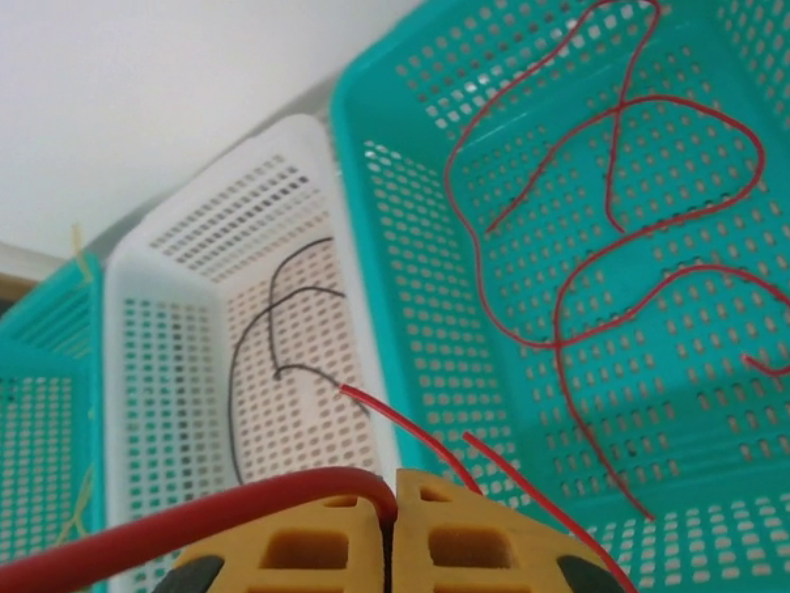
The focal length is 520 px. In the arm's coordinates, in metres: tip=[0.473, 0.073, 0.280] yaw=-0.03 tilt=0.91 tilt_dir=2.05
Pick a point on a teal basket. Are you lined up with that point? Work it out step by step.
Teal basket: at (706, 435)
Spot straight below the gripper: (391, 497)
Gap right in the picture ≈ 0.043 m
Gap up in the picture ≈ 0.022 m
Picture right, in the arm's axes = (cos(yaw), sin(yaw)) = (cos(-0.03), sin(-0.03)) = (1.000, -0.030)
Picture up, in the arm's axes = (-sin(yaw), cos(yaw)) = (0.030, 1.000)
Move = gap right × picture right + gap up × picture up = 0.043 × (1.000, -0.030) + 0.022 × (0.030, 1.000) = (0.044, 0.021) m
Target = tip + move = (0.473, 0.073) + (0.044, 0.021) = (0.517, 0.094) m
Length of the move = √(0.044² + 0.021²) = 0.049 m
Lined up (within 0.02 m)? 0.049 ≥ 0.02, so no
